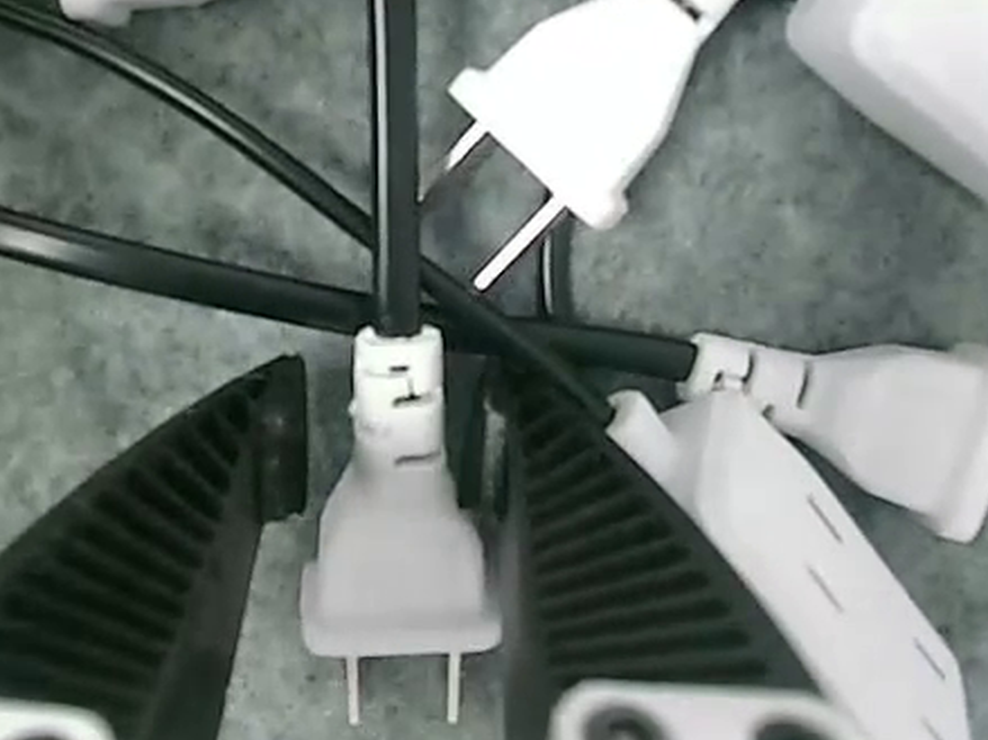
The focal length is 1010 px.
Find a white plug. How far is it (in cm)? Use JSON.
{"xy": [392, 554], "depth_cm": 10.9}
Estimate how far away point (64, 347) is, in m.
0.125
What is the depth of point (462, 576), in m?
0.108
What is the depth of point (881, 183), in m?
0.131
